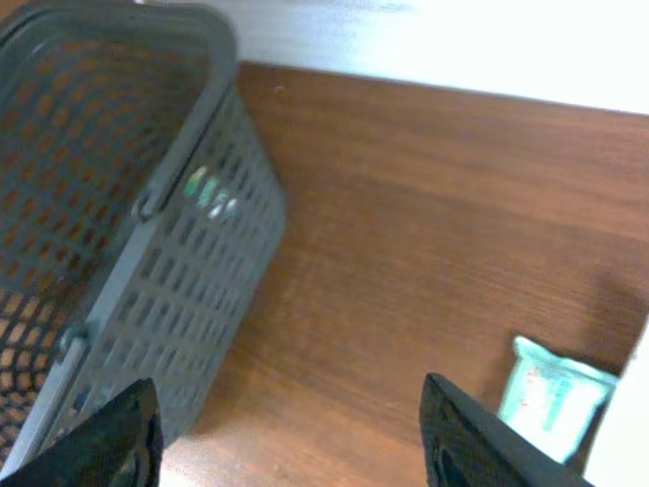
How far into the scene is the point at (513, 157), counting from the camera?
roughly 53.3 centimetres

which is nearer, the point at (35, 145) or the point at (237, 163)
the point at (237, 163)

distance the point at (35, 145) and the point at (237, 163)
roughly 25.5 centimetres

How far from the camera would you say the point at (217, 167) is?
roughly 36.4 centimetres

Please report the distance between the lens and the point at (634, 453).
roughly 37.1 centimetres

